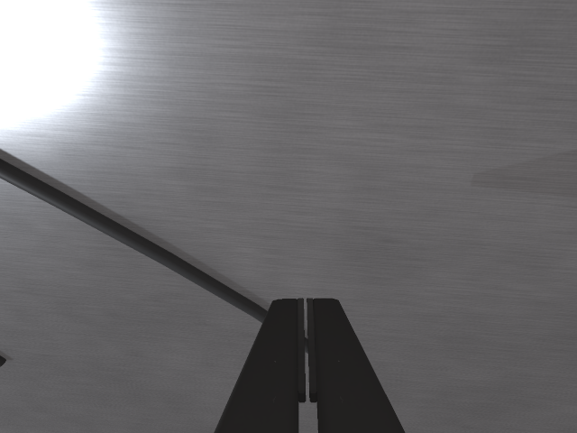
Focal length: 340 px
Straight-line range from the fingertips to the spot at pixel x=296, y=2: eight centimetres.
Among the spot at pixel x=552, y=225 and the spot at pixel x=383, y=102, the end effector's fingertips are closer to the spot at pixel x=383, y=102.
